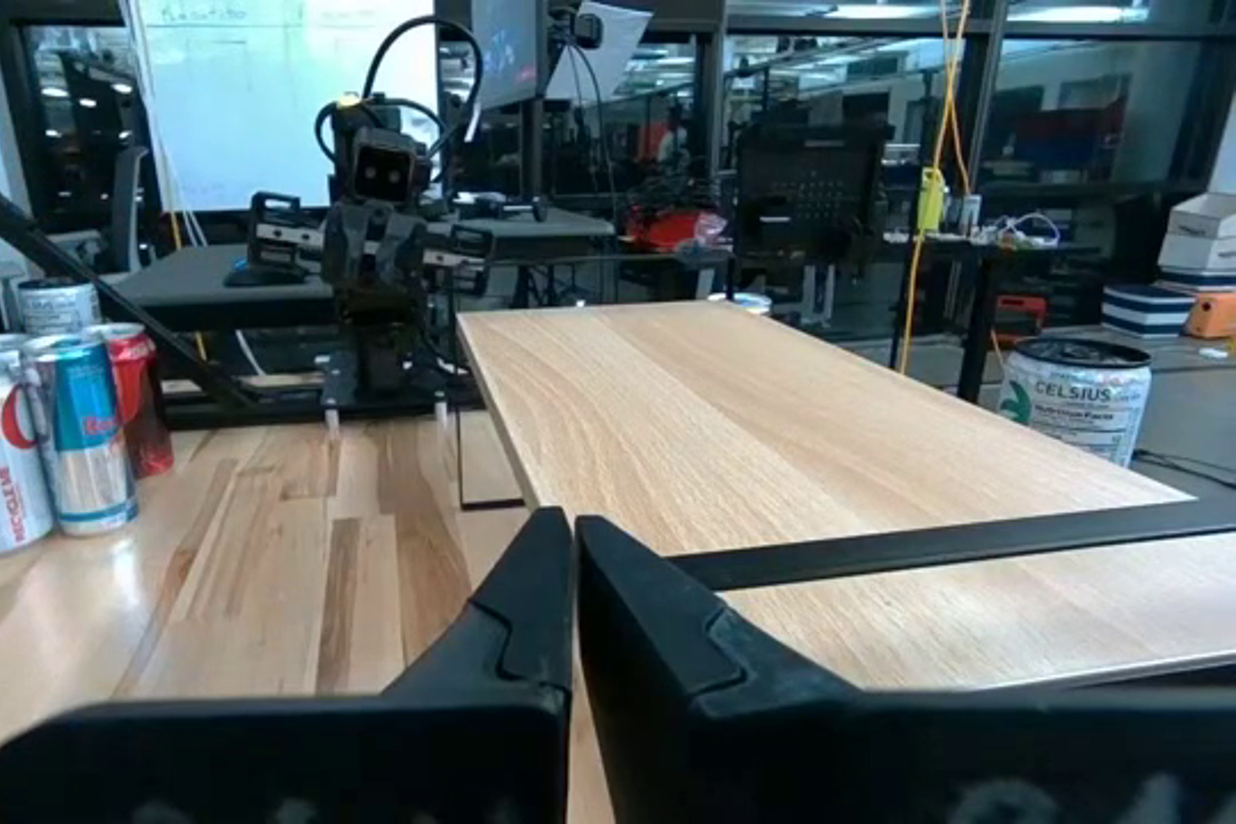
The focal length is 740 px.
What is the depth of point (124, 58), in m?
3.347
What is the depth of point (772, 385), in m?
0.346
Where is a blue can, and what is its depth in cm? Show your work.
Location: (62, 358)
Edge pixels: (59, 335), (103, 531)
Size in pixels = √((103 - 59)² + (531 - 335)²) = 201 px
Physical size ≈ 14.0 cm
Depth = focal length · physical size / size in pixels = 740 · 14.0 / 201 = 51.5 cm
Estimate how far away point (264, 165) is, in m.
3.015
